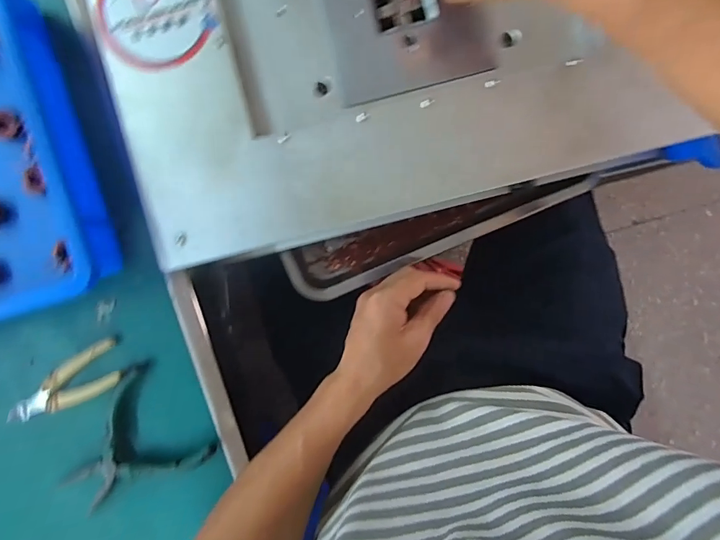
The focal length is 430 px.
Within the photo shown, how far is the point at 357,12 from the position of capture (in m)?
0.370

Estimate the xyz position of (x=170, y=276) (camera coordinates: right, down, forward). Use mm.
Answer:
(-179, 6, 406)

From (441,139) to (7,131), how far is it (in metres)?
0.396

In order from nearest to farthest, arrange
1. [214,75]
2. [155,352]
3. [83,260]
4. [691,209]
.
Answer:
[83,260] < [214,75] < [155,352] < [691,209]

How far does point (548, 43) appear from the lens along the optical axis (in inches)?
14.33

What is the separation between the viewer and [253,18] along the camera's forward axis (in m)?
0.364

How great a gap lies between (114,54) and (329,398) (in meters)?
0.344

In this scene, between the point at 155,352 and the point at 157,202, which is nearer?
the point at 157,202

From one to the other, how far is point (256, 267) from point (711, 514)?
47.5 cm

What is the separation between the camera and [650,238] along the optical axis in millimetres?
1084

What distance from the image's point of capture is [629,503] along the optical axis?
0.824 feet

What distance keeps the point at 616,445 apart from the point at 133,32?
491 millimetres

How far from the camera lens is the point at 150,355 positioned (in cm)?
41.7

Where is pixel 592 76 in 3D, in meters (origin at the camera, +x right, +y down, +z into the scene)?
(0.193, -0.160, 0.355)

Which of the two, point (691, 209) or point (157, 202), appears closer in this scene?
point (157, 202)

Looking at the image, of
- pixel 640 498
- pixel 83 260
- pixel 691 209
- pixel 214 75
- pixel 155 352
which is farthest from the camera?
pixel 691 209

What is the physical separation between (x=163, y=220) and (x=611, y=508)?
38.3cm

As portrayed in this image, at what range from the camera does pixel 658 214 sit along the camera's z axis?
107.2cm

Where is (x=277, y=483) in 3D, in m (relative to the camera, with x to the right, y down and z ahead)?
(-0.071, 0.183, 0.367)

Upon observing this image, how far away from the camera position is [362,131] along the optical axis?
1.190 feet

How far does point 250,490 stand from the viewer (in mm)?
371

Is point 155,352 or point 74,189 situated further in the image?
point 155,352

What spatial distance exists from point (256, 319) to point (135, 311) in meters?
0.168
